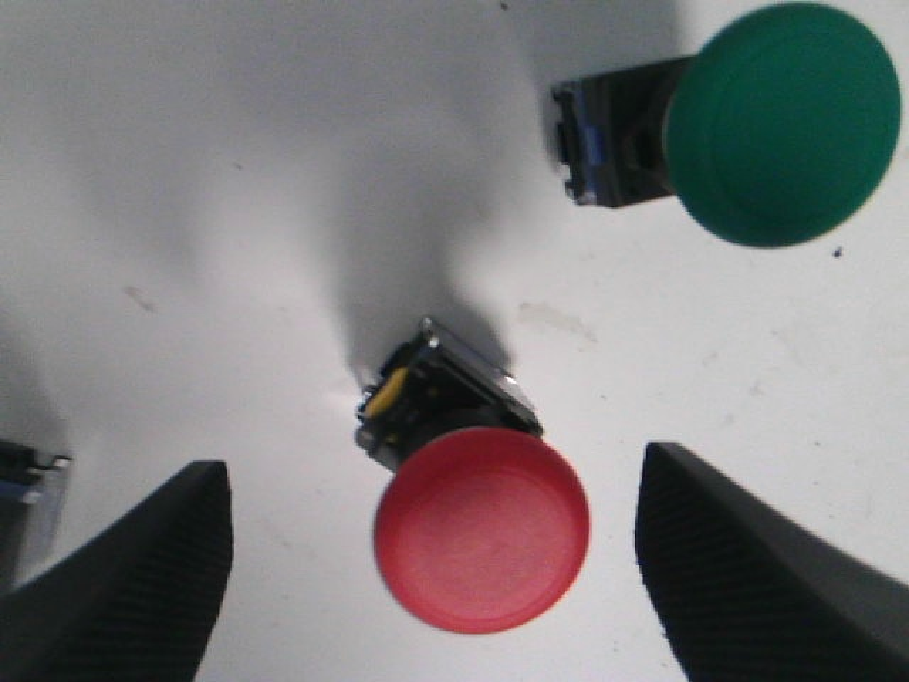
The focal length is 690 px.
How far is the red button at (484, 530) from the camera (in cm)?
13.0
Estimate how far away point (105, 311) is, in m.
0.188
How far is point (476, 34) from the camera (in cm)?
18.1
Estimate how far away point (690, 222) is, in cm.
20.0
